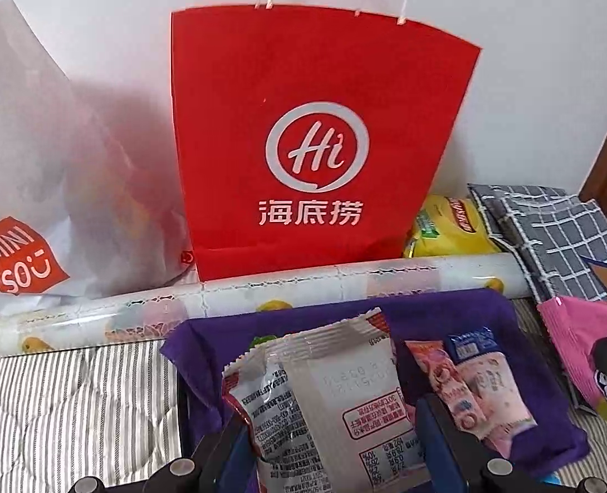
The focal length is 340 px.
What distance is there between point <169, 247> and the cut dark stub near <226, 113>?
This photo doesn't show any cut dark stub.
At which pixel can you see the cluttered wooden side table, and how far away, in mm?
No cluttered wooden side table in view, so I can't say.
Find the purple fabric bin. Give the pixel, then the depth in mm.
<517, 363>, 280mm
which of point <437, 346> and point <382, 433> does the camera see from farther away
point <437, 346>
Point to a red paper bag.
<313, 150>
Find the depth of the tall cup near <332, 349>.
I don't see the tall cup anywhere in the frame.
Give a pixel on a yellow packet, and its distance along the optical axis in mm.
<452, 228>, 403mm
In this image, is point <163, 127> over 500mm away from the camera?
no
